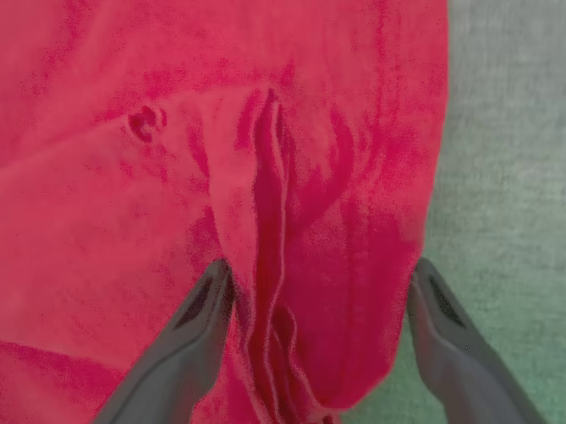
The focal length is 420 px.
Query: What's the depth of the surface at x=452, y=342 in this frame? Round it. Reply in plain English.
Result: Approximately 7 centimetres.
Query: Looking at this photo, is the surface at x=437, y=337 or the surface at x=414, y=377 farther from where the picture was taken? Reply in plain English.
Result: The surface at x=414, y=377 is further.
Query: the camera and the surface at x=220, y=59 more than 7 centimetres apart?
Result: Yes.
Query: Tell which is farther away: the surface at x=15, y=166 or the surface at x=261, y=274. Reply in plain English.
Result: The surface at x=15, y=166 is deeper.
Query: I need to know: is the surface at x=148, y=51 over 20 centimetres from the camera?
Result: No.
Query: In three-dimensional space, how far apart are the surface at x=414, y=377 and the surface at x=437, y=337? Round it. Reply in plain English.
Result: Estimated: 3 centimetres.
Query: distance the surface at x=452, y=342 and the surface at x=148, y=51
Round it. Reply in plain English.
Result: Around 11 centimetres, point to point.
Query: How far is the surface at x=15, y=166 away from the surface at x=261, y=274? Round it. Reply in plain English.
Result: 9 centimetres
